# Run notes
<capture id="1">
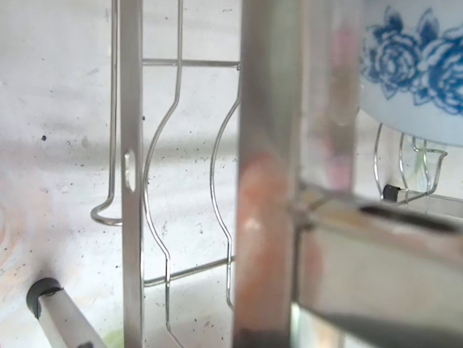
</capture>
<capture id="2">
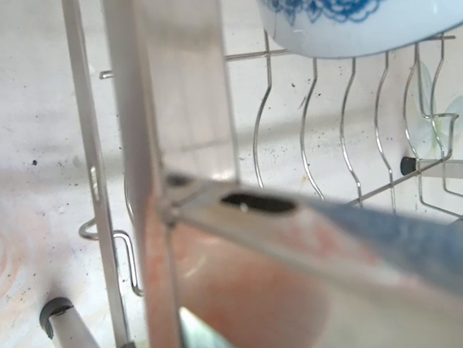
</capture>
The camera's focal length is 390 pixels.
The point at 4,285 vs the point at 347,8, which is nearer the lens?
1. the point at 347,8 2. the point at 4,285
1
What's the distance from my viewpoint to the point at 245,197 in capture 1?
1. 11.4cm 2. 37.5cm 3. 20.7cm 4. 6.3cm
4
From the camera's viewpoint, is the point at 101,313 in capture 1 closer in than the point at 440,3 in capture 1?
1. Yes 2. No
2
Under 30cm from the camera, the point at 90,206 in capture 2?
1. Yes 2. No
1
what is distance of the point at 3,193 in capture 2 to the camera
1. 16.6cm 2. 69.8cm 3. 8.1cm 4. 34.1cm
1
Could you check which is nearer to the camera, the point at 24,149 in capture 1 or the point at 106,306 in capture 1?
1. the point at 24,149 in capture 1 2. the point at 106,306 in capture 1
1
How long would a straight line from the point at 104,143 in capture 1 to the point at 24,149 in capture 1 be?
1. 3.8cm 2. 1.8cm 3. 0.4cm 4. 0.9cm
1
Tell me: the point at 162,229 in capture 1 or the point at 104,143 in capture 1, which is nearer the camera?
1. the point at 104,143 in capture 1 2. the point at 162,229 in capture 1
1
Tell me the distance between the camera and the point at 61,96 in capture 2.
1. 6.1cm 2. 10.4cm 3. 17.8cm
3
